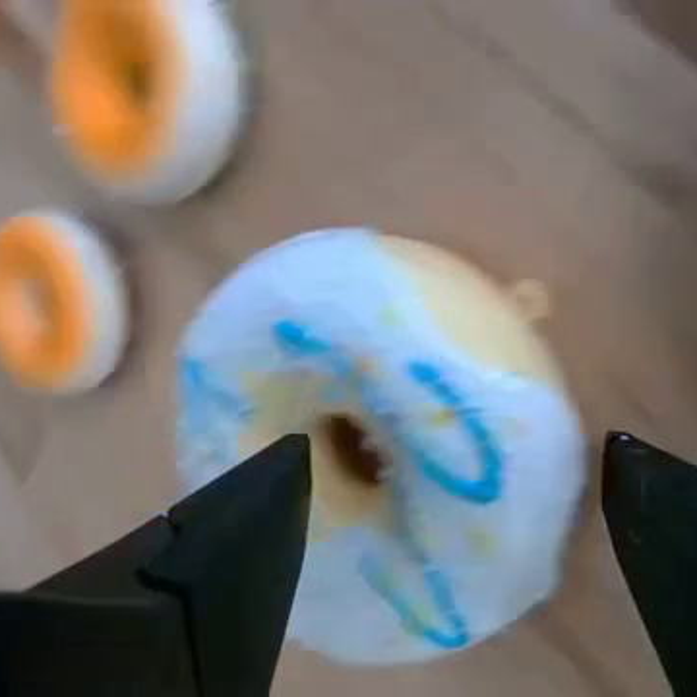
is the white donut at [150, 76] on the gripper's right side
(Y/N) N
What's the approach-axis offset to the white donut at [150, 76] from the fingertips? ~1.9 inches
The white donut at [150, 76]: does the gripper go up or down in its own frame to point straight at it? up
